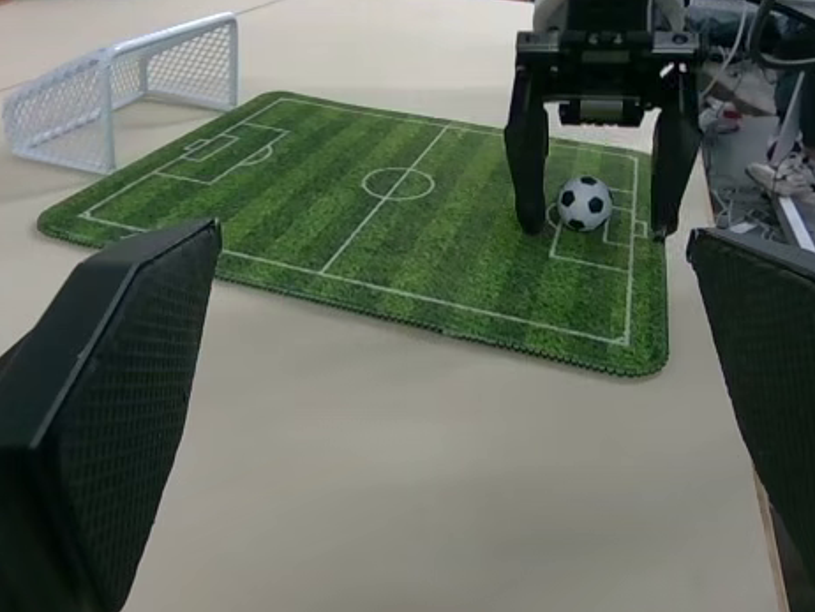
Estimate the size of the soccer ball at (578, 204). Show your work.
Physical span ≈ 2.2 cm
Opposite edges: (558, 204), (611, 204)
Apparent span = 611 - 558 = 53 px
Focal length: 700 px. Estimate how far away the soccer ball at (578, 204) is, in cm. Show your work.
Distance = focal length · physical span / apparent span = 700 · 2.2 / 53 = 29.1 cm
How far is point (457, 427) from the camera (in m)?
0.181
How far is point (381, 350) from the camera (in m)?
0.209
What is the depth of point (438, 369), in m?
0.202
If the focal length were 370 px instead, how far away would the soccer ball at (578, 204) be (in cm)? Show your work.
Distance = focal length · physical span / apparent span = 370 · 2.2 / 53 = 15.4 cm
